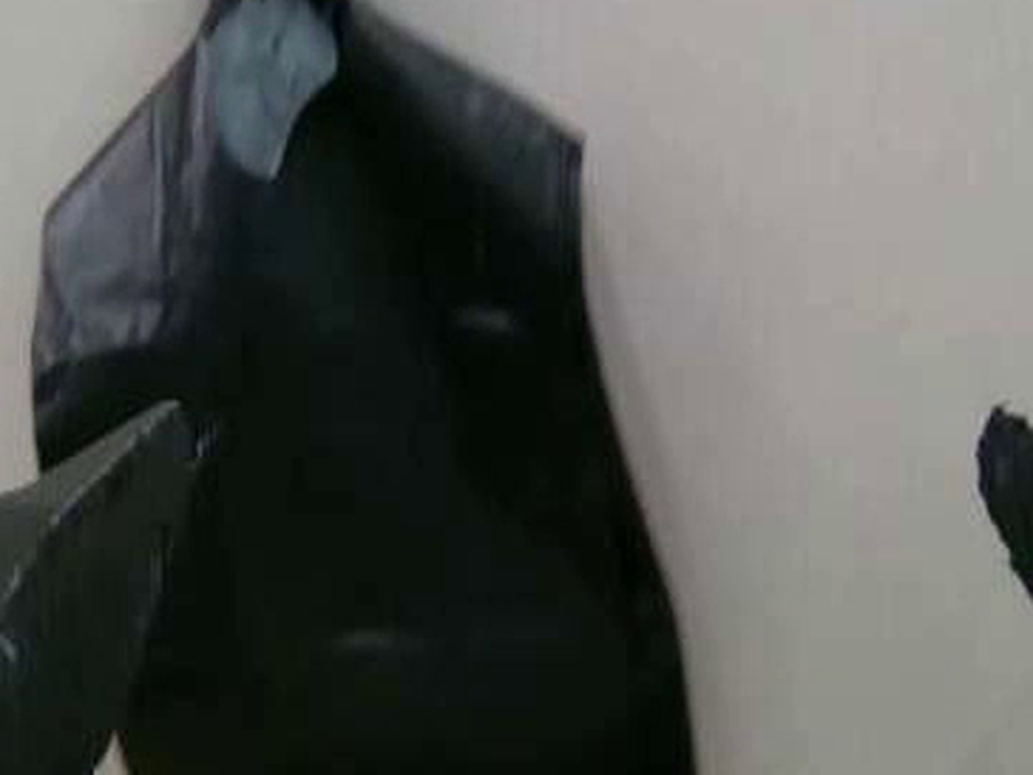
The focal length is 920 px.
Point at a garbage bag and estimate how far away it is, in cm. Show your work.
Position in the image: (412, 654)
Edges: (35, 419), (586, 310)
Size in pixels = sqrt((586 - 35)**2 + (419 - 310)**2) = 562 px
Physical size ~ 28.4 cm
Depth = focal length * physical size / size in pixels = 920 * 28.4 / 562 = 46.5 cm
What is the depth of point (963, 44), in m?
0.45
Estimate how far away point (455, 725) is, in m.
0.49
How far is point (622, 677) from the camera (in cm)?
46.4
